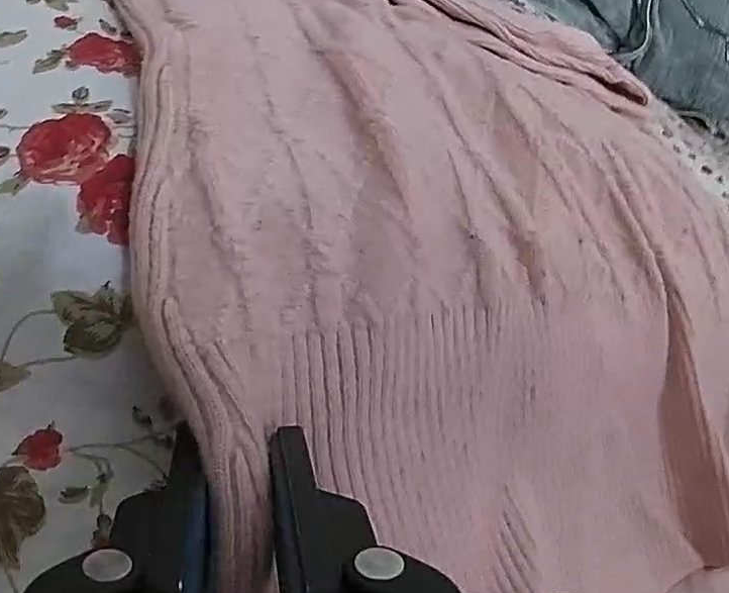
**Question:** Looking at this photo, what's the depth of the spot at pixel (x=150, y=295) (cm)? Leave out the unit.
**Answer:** 11.0

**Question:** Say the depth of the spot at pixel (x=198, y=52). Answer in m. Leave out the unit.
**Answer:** 0.147

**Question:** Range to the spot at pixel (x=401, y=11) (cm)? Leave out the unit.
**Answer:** 25.6

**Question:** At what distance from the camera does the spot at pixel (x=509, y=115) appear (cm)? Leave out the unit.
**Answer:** 20.8

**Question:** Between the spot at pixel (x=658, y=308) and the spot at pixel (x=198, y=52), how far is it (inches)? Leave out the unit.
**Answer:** 6.6

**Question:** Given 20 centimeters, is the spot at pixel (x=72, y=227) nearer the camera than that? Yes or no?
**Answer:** yes

